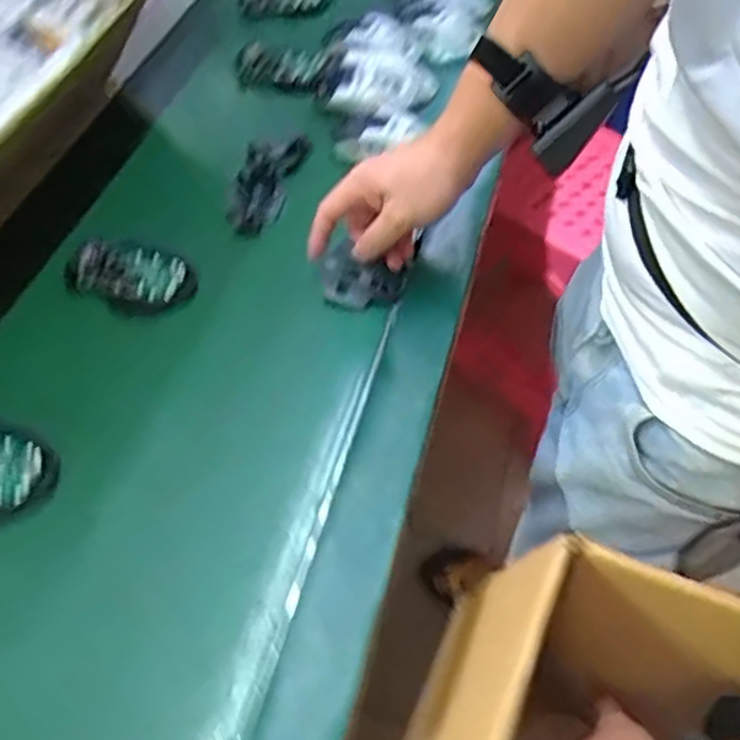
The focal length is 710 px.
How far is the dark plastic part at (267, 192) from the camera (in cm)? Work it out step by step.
Edges: (297, 135), (247, 237)
Actual span ≈ 11.2 cm
Span in the image = √((297 - 247)² + (237 - 135)²) = 114 px
Depth = focal length · actual span / span in the image = 710 · 11.2 / 114 = 69.8 cm
